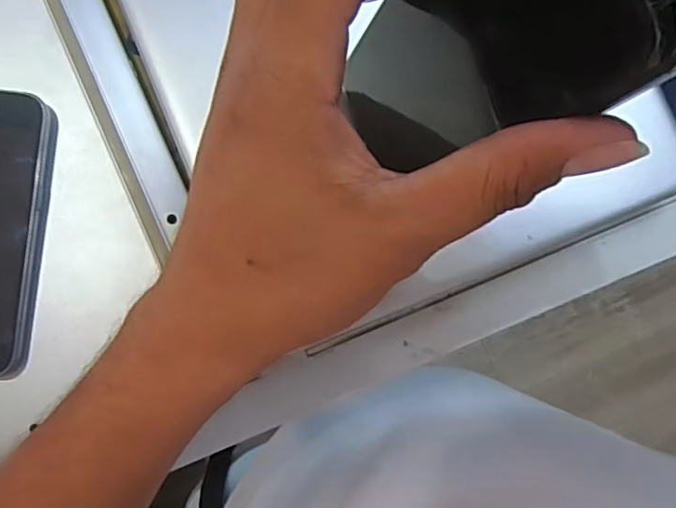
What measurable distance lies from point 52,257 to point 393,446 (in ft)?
0.625

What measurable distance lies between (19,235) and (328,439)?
0.193m

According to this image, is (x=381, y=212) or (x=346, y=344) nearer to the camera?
(x=381, y=212)

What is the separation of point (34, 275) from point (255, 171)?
0.156 metres

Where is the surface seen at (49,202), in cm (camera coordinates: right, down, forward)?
(-13.7, -2.4, 26.3)

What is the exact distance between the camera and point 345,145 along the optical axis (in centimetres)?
16.4

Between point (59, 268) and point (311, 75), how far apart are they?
0.572ft

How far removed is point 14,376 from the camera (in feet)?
0.823

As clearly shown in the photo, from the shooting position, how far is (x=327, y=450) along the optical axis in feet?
1.042

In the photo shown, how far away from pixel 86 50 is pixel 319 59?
175mm

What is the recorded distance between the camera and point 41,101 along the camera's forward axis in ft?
0.850

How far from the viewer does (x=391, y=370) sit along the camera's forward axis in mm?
305

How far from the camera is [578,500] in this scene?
23.7 centimetres

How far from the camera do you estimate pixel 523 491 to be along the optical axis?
9.77 inches

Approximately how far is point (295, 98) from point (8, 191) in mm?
166

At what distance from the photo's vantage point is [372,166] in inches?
6.62

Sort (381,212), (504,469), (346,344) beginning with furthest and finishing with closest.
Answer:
(346,344) → (504,469) → (381,212)

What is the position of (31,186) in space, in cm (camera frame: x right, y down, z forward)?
(-14.0, -3.0, 25.2)

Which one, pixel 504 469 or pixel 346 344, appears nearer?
pixel 504 469

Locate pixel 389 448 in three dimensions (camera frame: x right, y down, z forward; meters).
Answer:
(0.023, 0.097, 0.300)

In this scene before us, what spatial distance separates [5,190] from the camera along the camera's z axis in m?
0.248

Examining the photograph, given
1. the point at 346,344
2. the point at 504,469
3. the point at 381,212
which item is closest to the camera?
the point at 381,212
